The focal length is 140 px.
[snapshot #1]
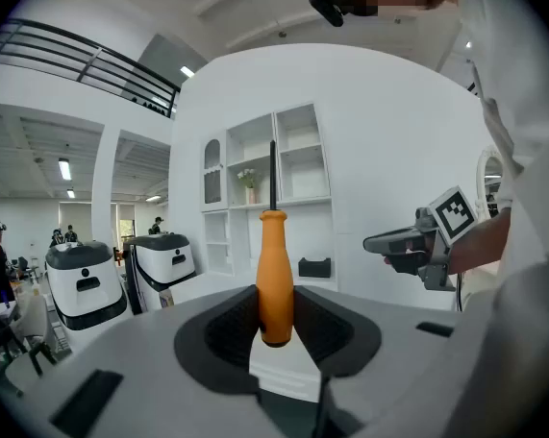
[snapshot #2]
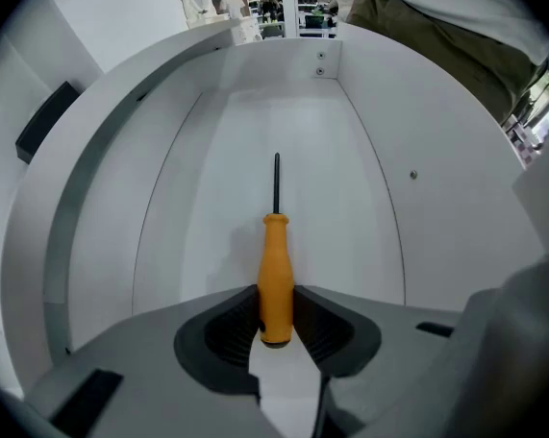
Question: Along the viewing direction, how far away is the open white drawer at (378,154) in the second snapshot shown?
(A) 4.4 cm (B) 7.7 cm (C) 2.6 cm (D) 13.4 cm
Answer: D

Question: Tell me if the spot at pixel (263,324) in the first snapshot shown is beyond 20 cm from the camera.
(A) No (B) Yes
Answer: A

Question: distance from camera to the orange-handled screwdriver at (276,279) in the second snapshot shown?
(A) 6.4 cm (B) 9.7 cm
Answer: B

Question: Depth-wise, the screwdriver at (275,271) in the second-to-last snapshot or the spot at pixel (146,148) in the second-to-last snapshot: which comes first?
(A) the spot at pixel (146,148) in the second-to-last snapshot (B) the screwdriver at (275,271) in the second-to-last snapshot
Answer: B

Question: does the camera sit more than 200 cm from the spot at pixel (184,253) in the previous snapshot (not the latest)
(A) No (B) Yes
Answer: A

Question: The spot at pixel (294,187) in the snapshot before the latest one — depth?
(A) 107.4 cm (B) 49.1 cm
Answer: A

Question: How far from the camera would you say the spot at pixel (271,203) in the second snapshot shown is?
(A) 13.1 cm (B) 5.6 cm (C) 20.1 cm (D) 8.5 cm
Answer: A

